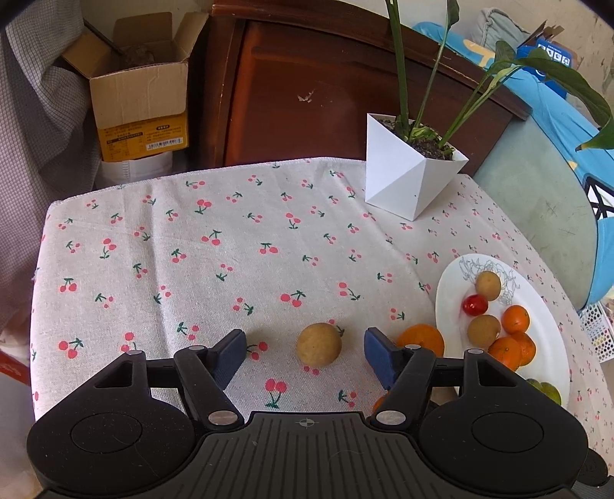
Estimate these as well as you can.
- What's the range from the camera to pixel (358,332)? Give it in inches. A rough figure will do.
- 8 inches.
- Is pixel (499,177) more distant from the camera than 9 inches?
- Yes.
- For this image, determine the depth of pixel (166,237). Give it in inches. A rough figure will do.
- 8 inches.
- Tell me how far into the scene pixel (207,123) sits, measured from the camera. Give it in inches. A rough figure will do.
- 11 inches.
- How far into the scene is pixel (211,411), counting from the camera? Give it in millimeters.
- 62 millimeters.
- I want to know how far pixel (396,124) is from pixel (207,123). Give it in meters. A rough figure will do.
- 0.20 meters.
